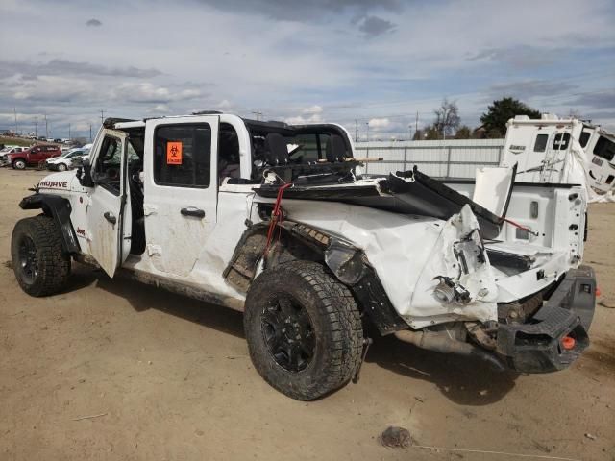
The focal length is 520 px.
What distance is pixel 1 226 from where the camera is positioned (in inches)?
422

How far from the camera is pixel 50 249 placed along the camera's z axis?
18.4ft

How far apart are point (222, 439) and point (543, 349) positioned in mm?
1945

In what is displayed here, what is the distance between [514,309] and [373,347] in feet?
4.58

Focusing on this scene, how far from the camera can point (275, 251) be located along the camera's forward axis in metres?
3.90

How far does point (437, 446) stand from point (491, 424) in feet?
1.54

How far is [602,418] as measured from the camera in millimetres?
3422

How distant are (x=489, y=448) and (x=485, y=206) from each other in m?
2.44

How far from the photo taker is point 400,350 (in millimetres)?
4520

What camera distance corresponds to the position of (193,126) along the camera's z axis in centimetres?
431

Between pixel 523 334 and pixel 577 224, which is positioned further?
pixel 577 224

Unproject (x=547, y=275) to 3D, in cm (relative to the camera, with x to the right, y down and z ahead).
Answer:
(177, 33, 385)

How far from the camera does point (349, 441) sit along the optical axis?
3166mm

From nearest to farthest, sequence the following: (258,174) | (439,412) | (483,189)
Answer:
(439,412) < (258,174) < (483,189)

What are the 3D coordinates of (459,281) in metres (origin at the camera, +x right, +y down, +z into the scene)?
(0.88, 0.30, 3.00)

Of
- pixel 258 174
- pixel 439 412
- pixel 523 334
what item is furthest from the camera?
pixel 258 174

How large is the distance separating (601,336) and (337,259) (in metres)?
3.01

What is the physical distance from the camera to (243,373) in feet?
13.2

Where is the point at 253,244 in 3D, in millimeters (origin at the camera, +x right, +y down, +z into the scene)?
(-408, 105, 3916)

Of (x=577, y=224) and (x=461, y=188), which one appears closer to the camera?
(x=577, y=224)

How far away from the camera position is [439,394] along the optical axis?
3752 mm

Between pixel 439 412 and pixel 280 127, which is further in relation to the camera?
pixel 280 127

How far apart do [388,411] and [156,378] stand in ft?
5.74
